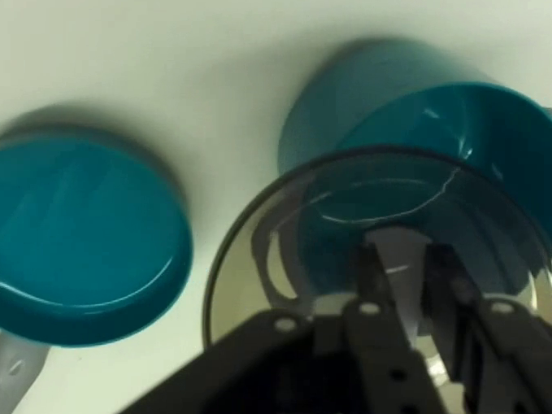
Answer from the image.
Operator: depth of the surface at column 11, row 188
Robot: 11.0 in.
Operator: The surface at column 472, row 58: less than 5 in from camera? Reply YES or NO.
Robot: NO.
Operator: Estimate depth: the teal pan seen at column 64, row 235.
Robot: 11.7 in.
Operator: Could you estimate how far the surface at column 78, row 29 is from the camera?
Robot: 10.1 in.
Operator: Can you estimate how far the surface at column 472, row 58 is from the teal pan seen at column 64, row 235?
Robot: 8.6 in.
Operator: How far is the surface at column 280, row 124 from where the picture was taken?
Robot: 11.4 in.
